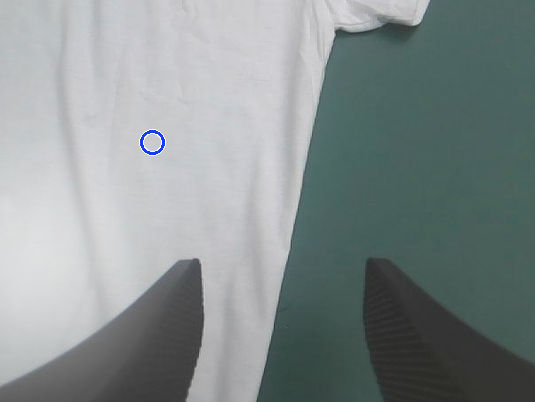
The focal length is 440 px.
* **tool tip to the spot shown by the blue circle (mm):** 217
